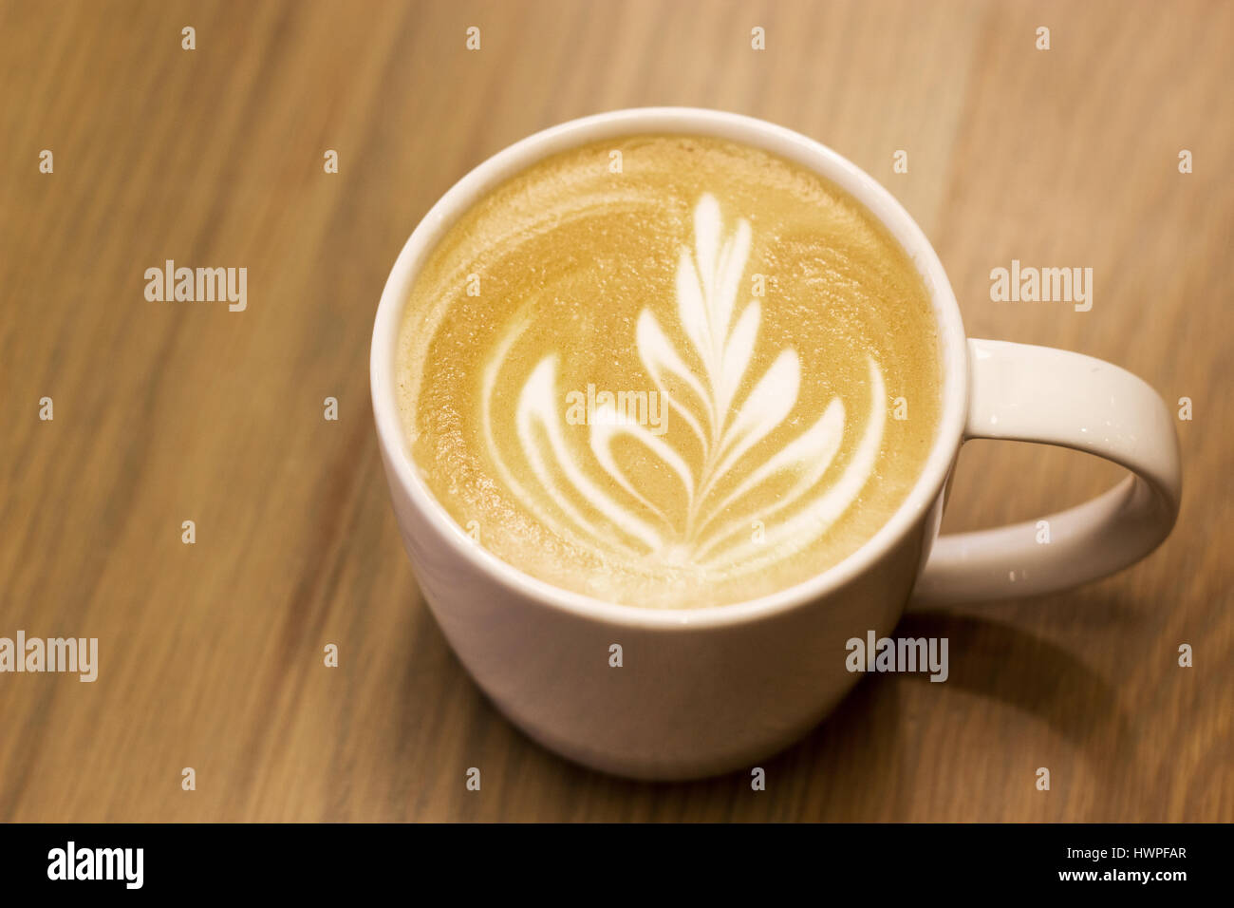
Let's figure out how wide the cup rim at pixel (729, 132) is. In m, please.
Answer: 0.090 m.
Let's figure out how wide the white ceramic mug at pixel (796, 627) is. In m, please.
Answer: 0.094 m.
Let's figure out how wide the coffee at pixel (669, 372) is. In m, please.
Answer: 0.083 m.
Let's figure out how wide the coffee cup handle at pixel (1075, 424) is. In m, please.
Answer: 0.034 m.
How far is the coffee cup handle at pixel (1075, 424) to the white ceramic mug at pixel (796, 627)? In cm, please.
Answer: 5.3 cm.
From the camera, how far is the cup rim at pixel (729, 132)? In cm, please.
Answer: 33.6 cm.
